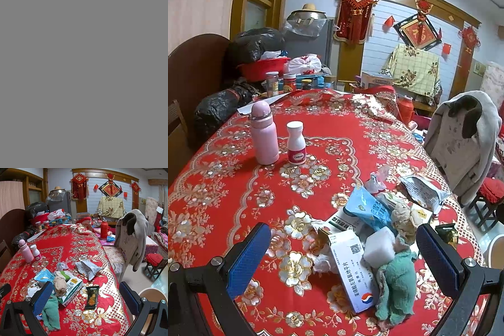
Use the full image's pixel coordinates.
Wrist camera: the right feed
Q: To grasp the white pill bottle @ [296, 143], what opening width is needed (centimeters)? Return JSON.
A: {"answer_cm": 4.6}
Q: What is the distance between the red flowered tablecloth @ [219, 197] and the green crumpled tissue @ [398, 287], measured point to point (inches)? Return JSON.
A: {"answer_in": 16.2}
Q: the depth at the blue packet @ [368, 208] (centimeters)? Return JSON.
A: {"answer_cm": 28.2}
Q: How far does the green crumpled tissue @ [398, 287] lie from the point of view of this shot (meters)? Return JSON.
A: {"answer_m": 0.195}
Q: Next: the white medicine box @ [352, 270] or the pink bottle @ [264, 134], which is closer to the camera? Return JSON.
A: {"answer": "white medicine box"}
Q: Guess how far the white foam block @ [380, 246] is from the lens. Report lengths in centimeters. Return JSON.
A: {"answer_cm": 22.3}
